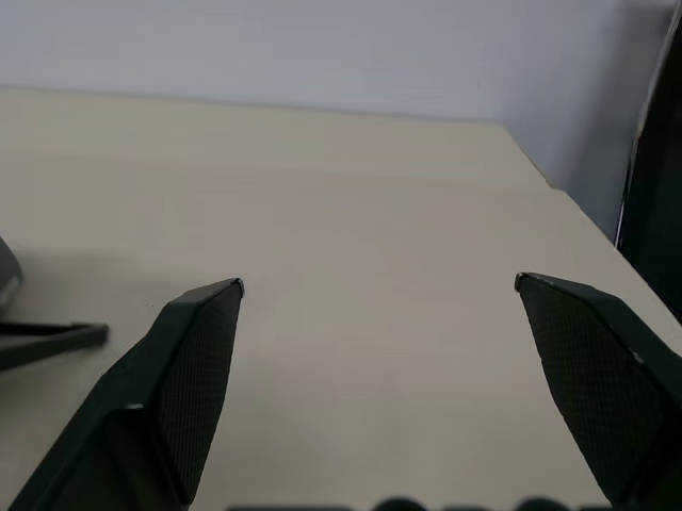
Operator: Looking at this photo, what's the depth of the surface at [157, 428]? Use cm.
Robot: 6.0 centimeters.
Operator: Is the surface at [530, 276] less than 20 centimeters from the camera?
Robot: yes
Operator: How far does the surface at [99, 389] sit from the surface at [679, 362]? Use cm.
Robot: Best guess: 8.6 centimeters.
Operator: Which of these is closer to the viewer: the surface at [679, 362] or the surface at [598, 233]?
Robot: The nearer one is the surface at [679, 362].
